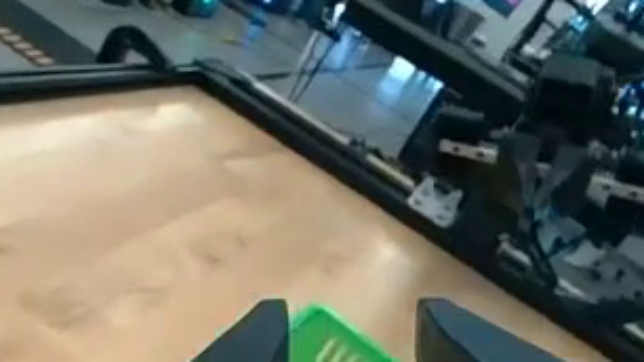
Comparing the spot at [407, 45] and the spot at [325, 205], the more distant object is the spot at [407, 45].
Comparing the spot at [95, 142] and the spot at [457, 72], the more distant object is the spot at [457, 72].
Comparing the spot at [74, 257] and the spot at [388, 190], the more distant object is the spot at [388, 190].
Relative to the camera, the spot at [369, 148] sits at a depth of 808 mm.
The segment joining the spot at [407, 45] and the spot at [325, 205] has a length of 993 mm.
